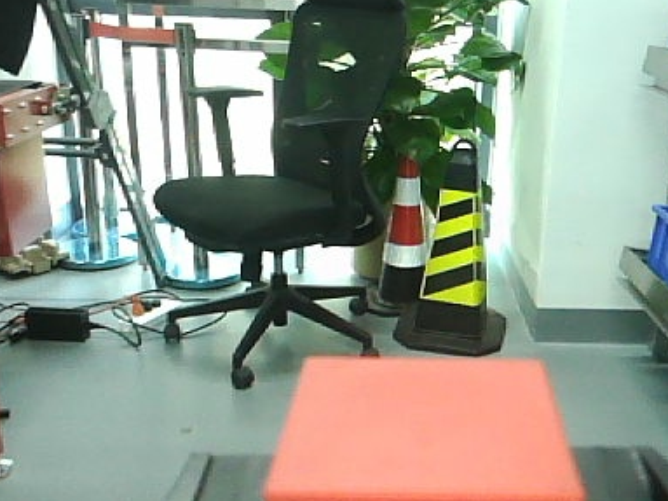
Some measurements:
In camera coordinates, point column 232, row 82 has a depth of 359 centimeters.
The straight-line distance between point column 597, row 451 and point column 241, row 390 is 224 centimeters.
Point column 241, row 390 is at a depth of 229 centimeters.
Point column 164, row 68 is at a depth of 338 centimeters.
